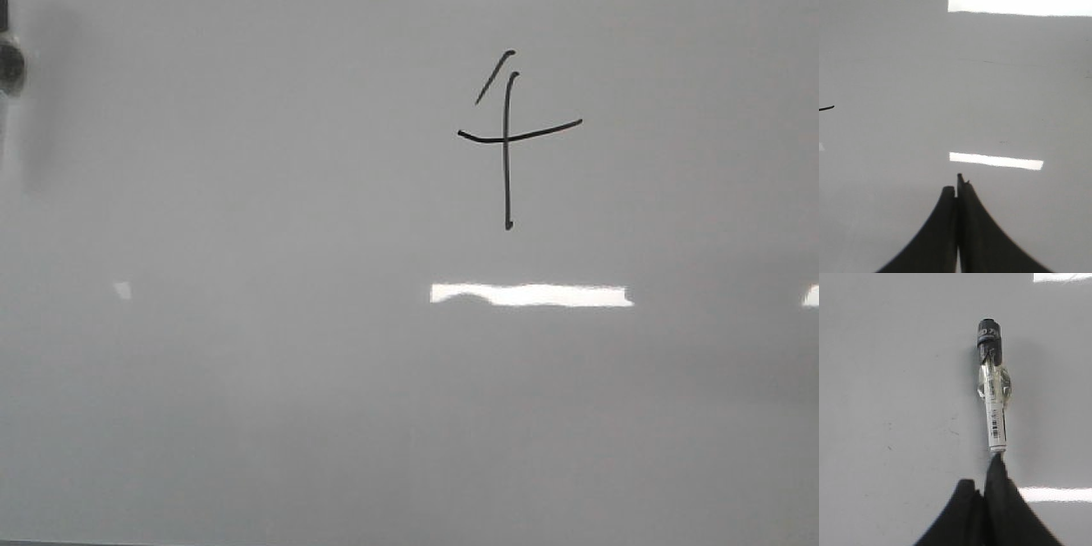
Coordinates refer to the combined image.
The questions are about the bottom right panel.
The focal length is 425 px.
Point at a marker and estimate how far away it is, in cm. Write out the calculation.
Position in the image: (994, 392)
Endpoints: (994, 320), (994, 451)
Apparent size = 451 - 320 = 131 px
True size: about 11.2 cm
Depth = focal length * true size / apparent size = 425 * 11.2 / 131 = 36.3 cm
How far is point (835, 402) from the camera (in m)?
0.381
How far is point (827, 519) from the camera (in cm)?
35.7
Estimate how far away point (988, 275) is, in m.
0.412
